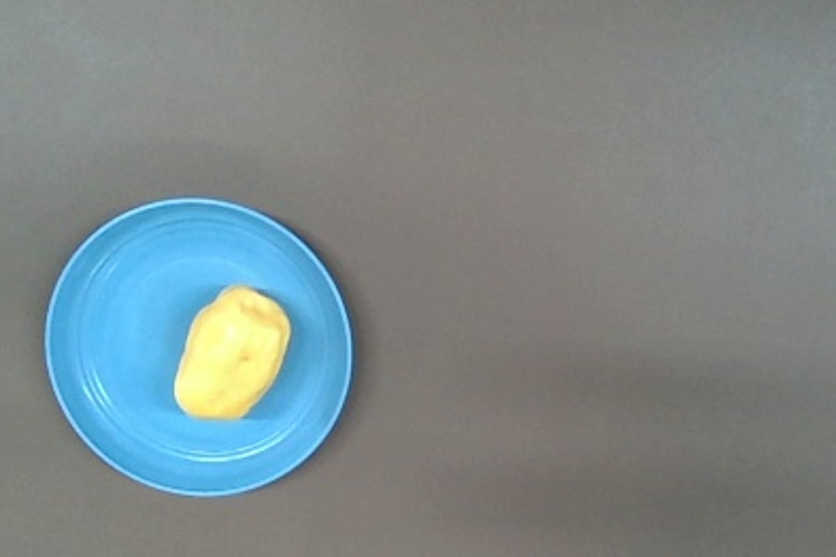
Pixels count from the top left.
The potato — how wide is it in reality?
2.4 in.
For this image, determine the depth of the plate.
21.8 in.
